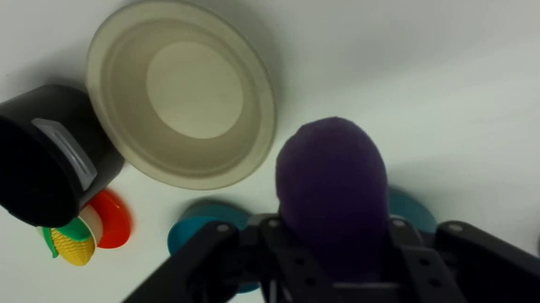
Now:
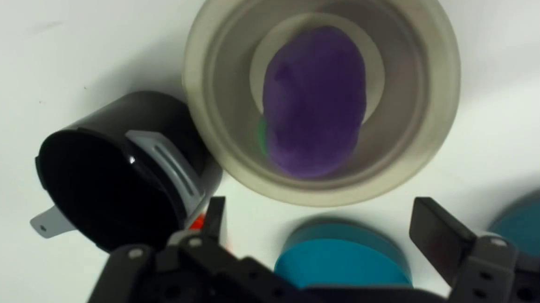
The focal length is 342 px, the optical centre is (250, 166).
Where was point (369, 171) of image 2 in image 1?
[228, 164]
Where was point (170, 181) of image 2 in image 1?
[68, 162]
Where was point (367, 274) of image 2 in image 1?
hidden
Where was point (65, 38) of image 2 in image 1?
out of view
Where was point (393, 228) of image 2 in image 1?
[259, 210]
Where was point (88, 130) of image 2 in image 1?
[0, 115]
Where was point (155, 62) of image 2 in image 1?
[68, 62]
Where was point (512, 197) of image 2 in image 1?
hidden
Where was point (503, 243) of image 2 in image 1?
on the gripper
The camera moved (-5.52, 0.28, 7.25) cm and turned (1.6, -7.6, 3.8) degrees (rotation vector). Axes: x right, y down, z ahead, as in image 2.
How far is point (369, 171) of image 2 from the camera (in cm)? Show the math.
Same point in image 1: (228, 164)
Lens distortion: small
Without the rotation = (228, 164) rotated by (-1.6, 7.6, -3.8) degrees = (274, 174)
Parallax in x = 274 - 369 = -95 px
Pixels from centre = 274 - 250 = 24 px
Depth = (focal length · move right - pixels from centre · move ahead) / parallax = (342 · (-5.52) - 24 · 7.25) / (-95) = (-1887.84 - 174) / (-95) = -2061.84 / (-95) = 21.7 cm
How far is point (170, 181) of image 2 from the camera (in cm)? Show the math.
Same point in image 1: (68, 162)
Lens distortion: small
Without the rotation = (68, 162) rotated by (-1.6, 7.6, -3.8) degrees = (123, 181)
Parallax in x = 123 - 170 = -47 px
Pixels from centre = 123 - 250 = -127 px
Depth = (focal length · move right - pixels from centre · move ahead) / parallax = (342 · (-5.52) - (-127) · 7.25) / (-47) = (-1887.84 - (-920.75)) / (-47) = -967.09 / (-47) = 20.6 cm
